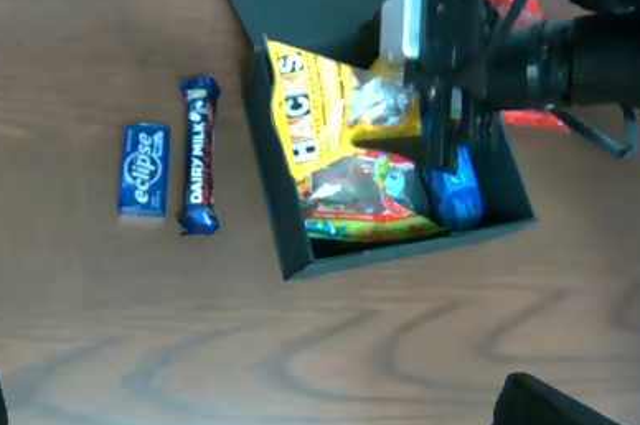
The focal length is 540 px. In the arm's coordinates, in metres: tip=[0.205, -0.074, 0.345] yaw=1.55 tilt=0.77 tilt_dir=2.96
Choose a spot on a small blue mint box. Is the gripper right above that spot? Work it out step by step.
Small blue mint box: pixel (147, 137)
Spot straight below the gripper: (174, 380)
Error right in the picture ≈ -0.032 m
Error up in the picture ≈ 0.200 m
Picture right, in the arm's axes = (cos(yaw), sin(yaw)) = (cos(1.55), sin(1.55)) = (0.021, 1.000)
Picture up, in the arm's axes = (-sin(yaw), cos(yaw)) = (-1.000, 0.021)
Move = error right × picture right + error up × picture up = -0.032 × (0.021, 1.000) + 0.200 × (-1.000, 0.021) = (-0.201, -0.028) m
Goal = tip + move = (0.205, -0.074) + (-0.201, -0.028) = (0.004, -0.102) m
Distance to move = √((-0.201)² + (-0.028)²) = 0.203 m
Lined up (within 0.02 m)? 0.203 ≥ 0.02, so no
